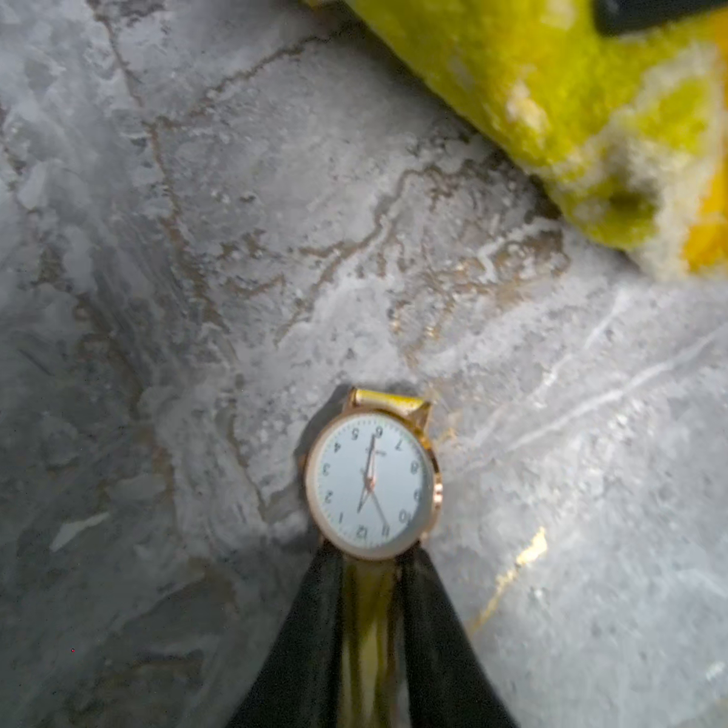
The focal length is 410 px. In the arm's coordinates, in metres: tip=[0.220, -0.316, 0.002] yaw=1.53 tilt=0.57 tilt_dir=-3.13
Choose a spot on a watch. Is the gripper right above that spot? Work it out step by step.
Watch: at (370, 463)
Going straight down, the gripper lands at: (377, 574)
Gap right in the picture ≈ -0.001 m
Gap up in the picture ≈ 0.025 m
Picture right, in the arm's axes = (cos(yaw), sin(yaw)) = (cos(1.53), sin(1.53)) = (0.041, 0.999)
Picture up, in the arm's axes = (-sin(yaw), cos(yaw)) = (-0.999, 0.041)
Move = gap right * picture right + gap up * picture up = -0.001 * (0.041, 0.999) + 0.025 * (-0.999, 0.041) = (-0.025, 0.000) m
Goal = tip + move = (0.220, -0.316) + (-0.025, 0.000) = (0.195, -0.316) m
Distance to move = sqrt((-0.025)^2 + 0.000^2) = 0.025 m
Lined up (within 0.02 m)? 0.025 >= 0.02, so no
